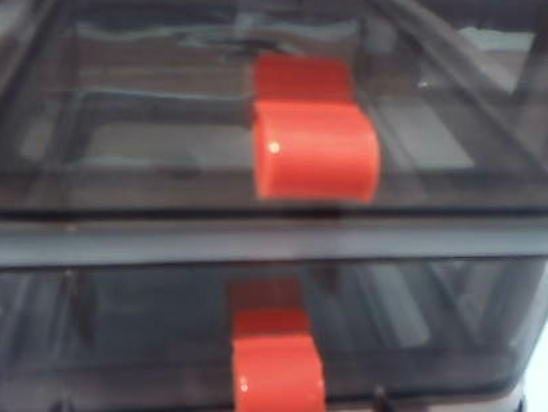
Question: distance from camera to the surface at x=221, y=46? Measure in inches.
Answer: 3.8 inches

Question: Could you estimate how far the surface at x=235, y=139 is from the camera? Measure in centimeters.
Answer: 10.3 centimeters

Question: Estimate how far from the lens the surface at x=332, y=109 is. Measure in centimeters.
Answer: 9.7 centimeters

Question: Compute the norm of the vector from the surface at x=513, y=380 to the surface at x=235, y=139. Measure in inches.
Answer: 3.6 inches

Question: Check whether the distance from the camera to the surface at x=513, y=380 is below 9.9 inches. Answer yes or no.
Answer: Yes

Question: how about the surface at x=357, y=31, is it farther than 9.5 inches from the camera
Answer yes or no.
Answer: No

